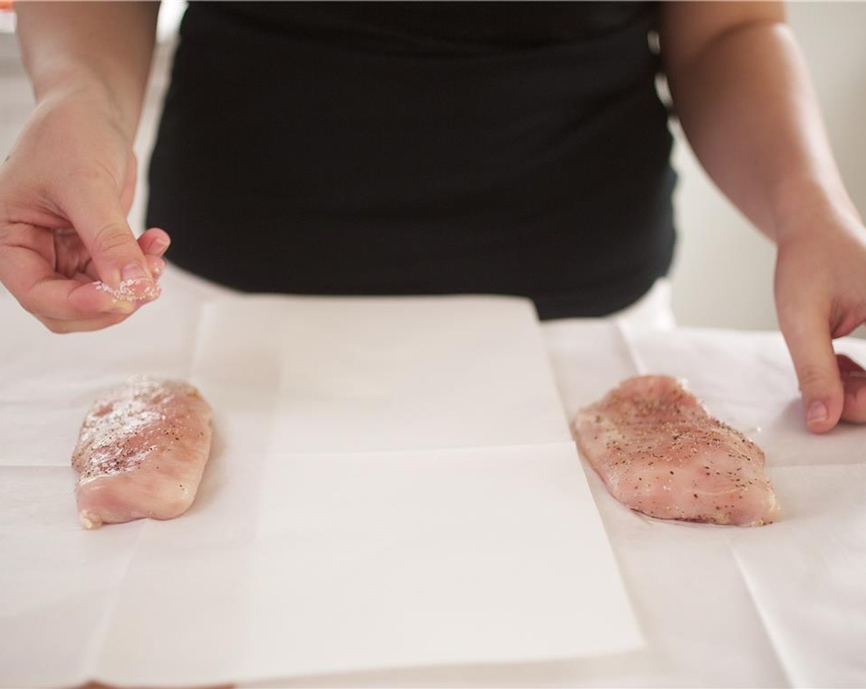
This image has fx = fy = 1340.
The seasoned chicken breast located at (x=675, y=455) is at a depth of 29.7 inches.
The spot at pixel (x=418, y=25) is at a depth of 35.9 inches.
The spot at pixel (x=700, y=521) is at a depth of 29.0 inches.
